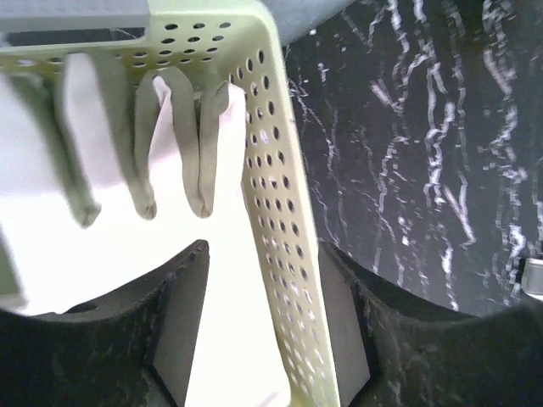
Query: lateral offset of the basket near (219, 40) from the gripper fingers? Reply in plain English.
Result: With respect to the gripper tips, the lateral displacement of the basket near (219, 40) is 3 cm left.
Query: how far forward along the gripper's pointing direction is the basket near (219, 40) relative to the finger tips
Reply in plain English.
Result: The remaining forward travel before the fingers are even with the basket near (219, 40) is 11 cm.
